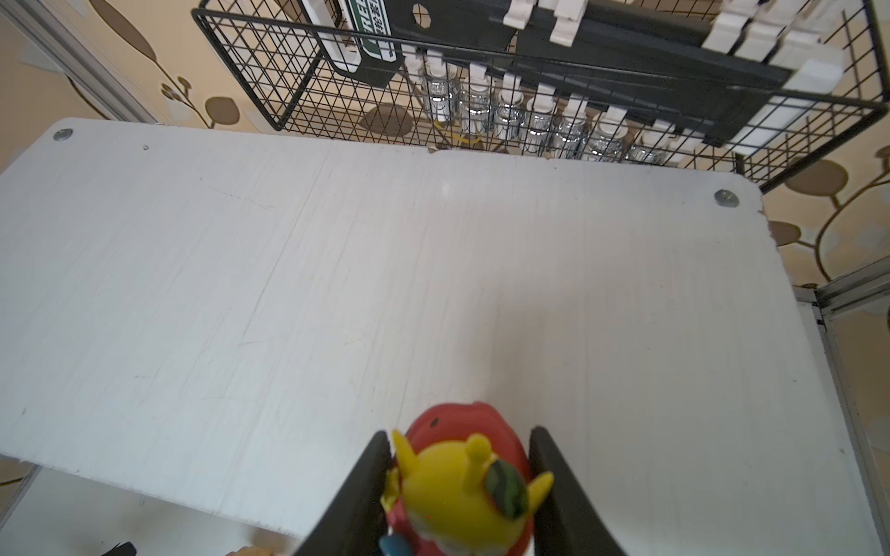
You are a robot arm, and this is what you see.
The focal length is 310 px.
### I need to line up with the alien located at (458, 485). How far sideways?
0.001 m right

